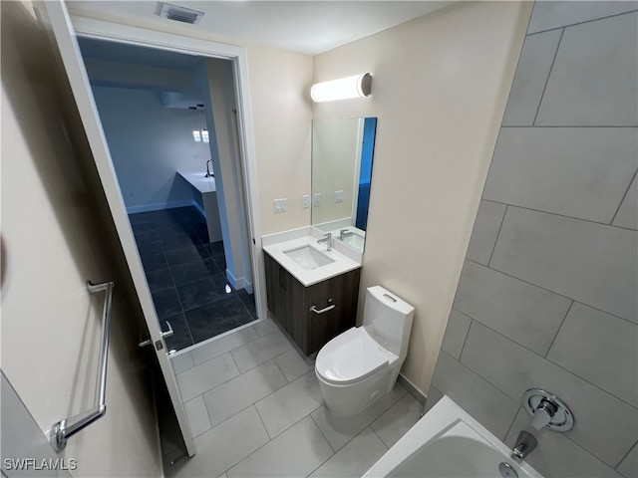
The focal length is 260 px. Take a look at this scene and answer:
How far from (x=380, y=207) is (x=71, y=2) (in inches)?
74.0

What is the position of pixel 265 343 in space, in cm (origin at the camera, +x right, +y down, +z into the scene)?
(-47, 92, 229)

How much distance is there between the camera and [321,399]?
1.83 metres

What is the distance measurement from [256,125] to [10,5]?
1.26 meters

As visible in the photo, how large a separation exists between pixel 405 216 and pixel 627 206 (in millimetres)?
910

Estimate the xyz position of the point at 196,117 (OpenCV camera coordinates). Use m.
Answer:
(-2.68, -2.68, 5.72)

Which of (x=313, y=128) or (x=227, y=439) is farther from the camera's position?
(x=313, y=128)

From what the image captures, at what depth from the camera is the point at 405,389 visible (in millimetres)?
1931

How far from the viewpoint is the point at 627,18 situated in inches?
28.5

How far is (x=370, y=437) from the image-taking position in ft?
5.32

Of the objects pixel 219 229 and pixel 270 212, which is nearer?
pixel 270 212

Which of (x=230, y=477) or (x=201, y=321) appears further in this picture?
(x=201, y=321)

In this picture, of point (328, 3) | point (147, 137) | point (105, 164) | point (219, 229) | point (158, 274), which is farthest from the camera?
point (147, 137)

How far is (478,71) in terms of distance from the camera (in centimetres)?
113

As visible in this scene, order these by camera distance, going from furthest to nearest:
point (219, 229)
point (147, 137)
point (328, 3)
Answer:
1. point (147, 137)
2. point (219, 229)
3. point (328, 3)

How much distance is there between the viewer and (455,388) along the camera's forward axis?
1.43 metres

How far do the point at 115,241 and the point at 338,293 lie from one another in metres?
1.47

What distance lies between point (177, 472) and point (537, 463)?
1774 mm

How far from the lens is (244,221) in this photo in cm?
280

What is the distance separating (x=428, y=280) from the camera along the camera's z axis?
1565 mm

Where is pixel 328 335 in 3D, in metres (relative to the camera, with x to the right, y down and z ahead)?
(0.08, 0.78, 2.11)

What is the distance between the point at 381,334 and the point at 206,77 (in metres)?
2.59

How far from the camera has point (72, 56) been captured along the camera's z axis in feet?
2.34
